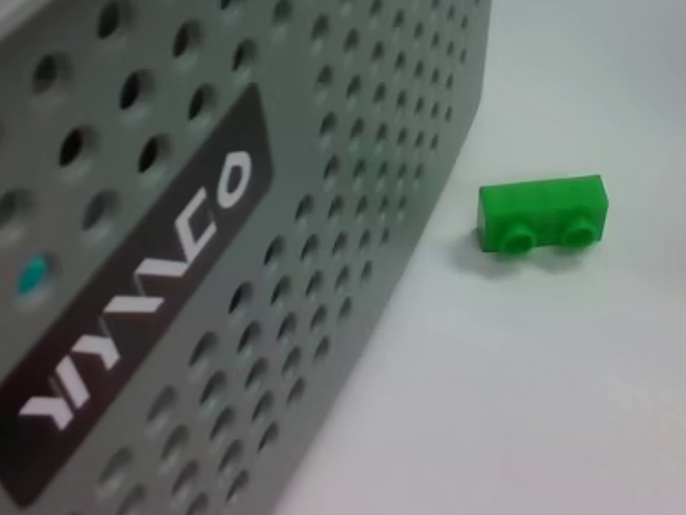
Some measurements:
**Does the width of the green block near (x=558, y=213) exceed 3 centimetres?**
No

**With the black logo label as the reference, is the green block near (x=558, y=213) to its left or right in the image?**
Right

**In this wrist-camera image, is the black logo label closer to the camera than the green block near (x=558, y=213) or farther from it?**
Closer

